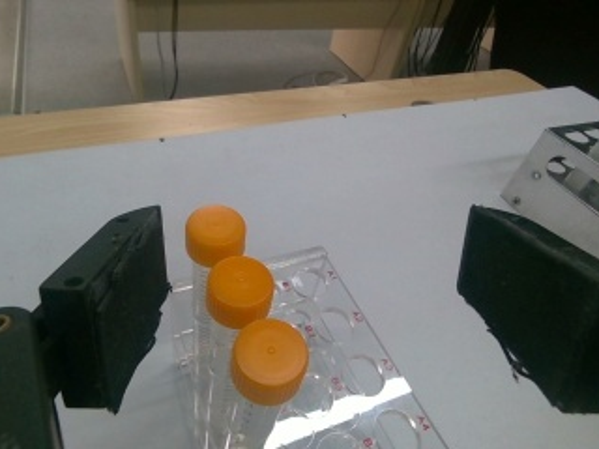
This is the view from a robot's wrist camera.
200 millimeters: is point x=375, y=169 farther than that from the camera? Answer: Yes
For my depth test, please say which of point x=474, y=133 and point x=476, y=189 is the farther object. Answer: Point x=474, y=133
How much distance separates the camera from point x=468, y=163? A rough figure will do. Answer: 424 millimeters
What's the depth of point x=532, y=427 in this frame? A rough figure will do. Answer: 236 millimeters
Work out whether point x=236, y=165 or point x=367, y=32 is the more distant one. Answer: Point x=367, y=32
